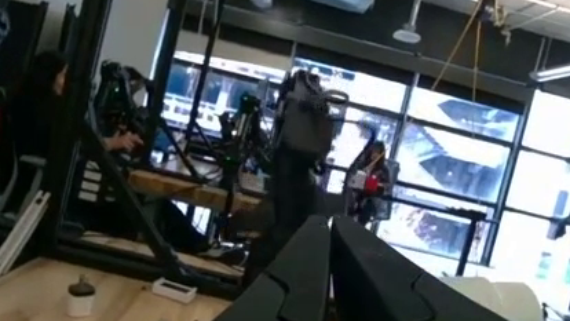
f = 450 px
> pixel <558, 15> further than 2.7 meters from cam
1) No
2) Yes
2) Yes
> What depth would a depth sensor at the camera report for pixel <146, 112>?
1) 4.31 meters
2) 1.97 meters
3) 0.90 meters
2) 1.97 meters
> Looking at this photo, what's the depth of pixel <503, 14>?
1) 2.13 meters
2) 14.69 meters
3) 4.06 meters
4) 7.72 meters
3) 4.06 meters
